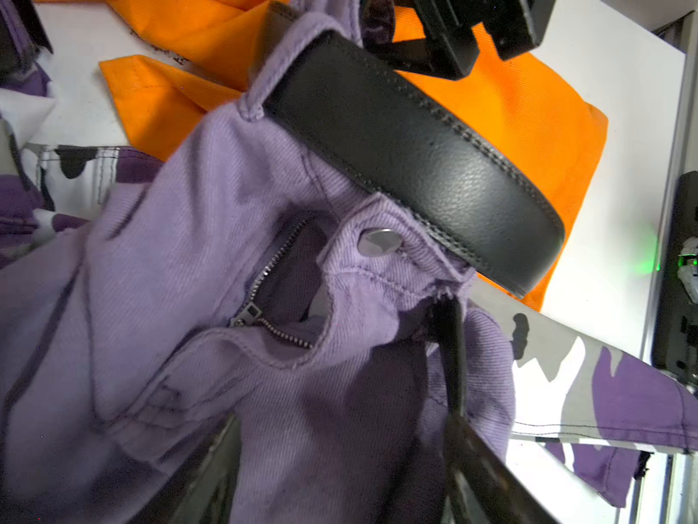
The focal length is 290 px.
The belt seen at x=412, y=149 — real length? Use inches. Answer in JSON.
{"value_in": 4}

